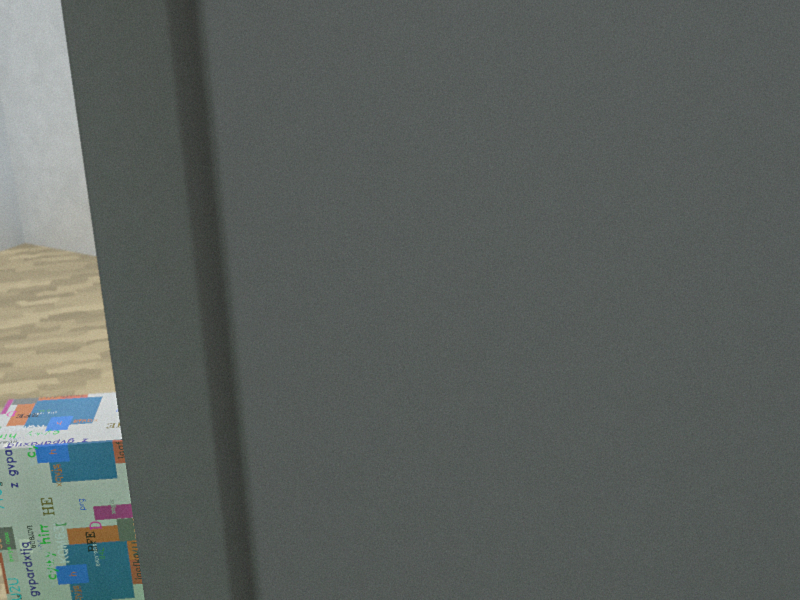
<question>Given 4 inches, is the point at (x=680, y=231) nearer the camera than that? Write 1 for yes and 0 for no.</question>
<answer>0</answer>
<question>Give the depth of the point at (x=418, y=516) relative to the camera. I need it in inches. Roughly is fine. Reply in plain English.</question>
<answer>The distance from the camera to the point at (x=418, y=516) is 6 inches.</answer>
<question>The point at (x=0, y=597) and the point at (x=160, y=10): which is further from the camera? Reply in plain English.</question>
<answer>Comparing the point at (x=160, y=10) and the point at (x=0, y=597), the more distant object is the point at (x=0, y=597).</answer>
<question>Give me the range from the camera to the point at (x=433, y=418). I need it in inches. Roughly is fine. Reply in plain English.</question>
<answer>The camera sees the point at (x=433, y=418) at a depth of 6 inches.</answer>
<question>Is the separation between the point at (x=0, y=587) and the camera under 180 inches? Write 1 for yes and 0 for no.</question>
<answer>1</answer>
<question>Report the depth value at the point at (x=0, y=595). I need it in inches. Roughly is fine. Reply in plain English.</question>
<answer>Looking through the camera, the point at (x=0, y=595) is about 95 inches away.</answer>
